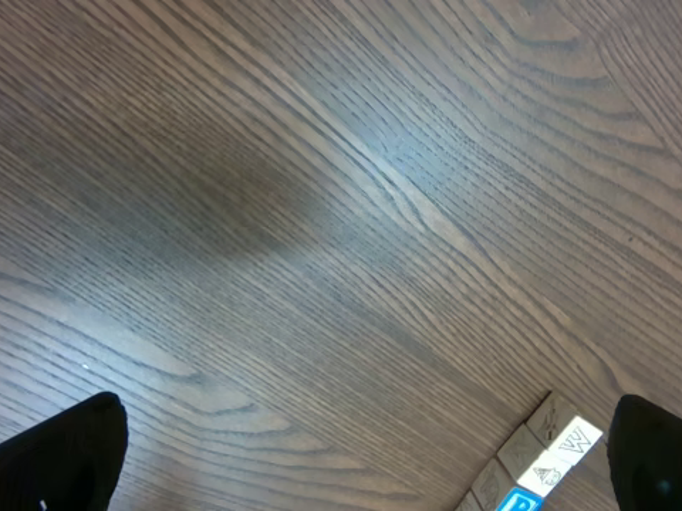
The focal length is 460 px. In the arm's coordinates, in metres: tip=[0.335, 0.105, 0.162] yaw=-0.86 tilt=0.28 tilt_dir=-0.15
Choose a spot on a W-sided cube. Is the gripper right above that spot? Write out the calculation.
W-sided cube: at (566, 433)
Spot straight below the gripper: (295, 233)
Gap right in the image: about 0.170 m
Gap up in the image: about -0.134 m
Image right, in the arm's axes = (cos(yaw), sin(yaw)) = (cos(-0.86), sin(-0.86)) = (0.652, -0.758)
Image up, in the arm's axes = (-sin(yaw), cos(yaw)) = (0.758, 0.652)
Move = gap right * image right + gap up * image up = 0.170 * (0.652, -0.758) + (-0.134) * (0.758, 0.652) = (0.009, -0.216) m
New position = tip + move = (0.335, 0.105) + (0.009, -0.216) = (0.344, -0.111) m
Length of the move = sqrt(0.009^2 + (-0.216)^2) = 0.216 m
Lined up (within 0.02 m)? 0.216 >= 0.02, so no
